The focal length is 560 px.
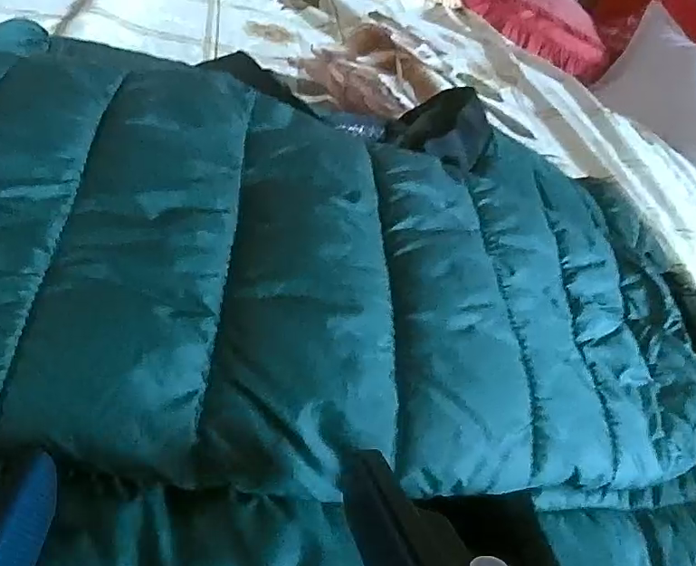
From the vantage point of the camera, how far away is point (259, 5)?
1.454ft

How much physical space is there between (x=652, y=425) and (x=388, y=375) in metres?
0.135

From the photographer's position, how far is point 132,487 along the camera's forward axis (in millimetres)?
119

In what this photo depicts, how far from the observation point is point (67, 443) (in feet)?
0.358

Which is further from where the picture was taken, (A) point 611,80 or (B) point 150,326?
(A) point 611,80

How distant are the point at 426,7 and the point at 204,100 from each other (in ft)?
2.504

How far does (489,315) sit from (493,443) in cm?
4.3

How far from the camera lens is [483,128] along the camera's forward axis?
317 mm

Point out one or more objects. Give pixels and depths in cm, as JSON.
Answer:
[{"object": "dark green quilted jacket", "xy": [167, 295], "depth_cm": 13.5}]

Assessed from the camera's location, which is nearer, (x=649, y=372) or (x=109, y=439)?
(x=109, y=439)

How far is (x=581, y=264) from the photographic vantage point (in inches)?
9.45

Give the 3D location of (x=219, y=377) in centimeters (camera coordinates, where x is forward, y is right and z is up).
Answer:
(12.9, -3.0, -2.2)

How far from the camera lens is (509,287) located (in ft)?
0.634

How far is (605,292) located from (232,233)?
0.569 feet

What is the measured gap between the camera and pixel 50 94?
16.4 cm

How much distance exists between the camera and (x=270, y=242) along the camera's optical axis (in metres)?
0.156

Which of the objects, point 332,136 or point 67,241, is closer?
point 67,241

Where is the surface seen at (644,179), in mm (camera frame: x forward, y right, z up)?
(535, 327, 112)
